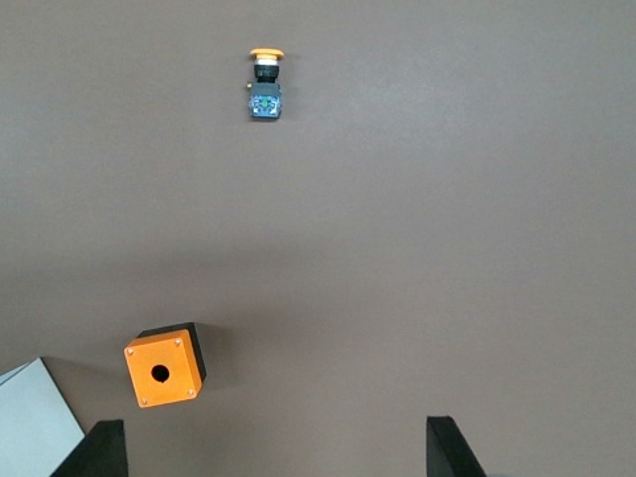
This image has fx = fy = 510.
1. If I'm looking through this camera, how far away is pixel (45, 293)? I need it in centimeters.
65.3
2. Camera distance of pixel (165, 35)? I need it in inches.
23.9
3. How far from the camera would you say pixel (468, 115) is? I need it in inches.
24.4
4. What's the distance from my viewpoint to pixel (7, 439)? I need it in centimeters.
54.3
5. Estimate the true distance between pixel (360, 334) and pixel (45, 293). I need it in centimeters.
41.1
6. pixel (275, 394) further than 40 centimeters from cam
Yes.
